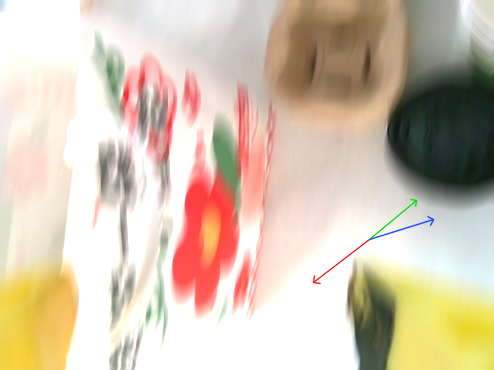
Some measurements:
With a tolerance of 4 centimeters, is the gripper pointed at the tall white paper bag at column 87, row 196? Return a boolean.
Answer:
False
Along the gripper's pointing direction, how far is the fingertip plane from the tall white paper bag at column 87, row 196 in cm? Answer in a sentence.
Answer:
In the gripper's forward direction, the gap from the tips to the tall white paper bag at column 87, row 196 measures 7.8 centimeters.
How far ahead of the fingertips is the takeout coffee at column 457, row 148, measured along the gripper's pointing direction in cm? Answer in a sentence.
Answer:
The takeout coffee at column 457, row 148 lies ahead of the gripper tips, along the gripper axis, by 20.5 centimeters.
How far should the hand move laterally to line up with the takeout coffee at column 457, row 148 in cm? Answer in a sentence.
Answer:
Measured sideways from the fingers, the position of the takeout coffee at column 457, row 148 is 19.1 centimeters to the right.
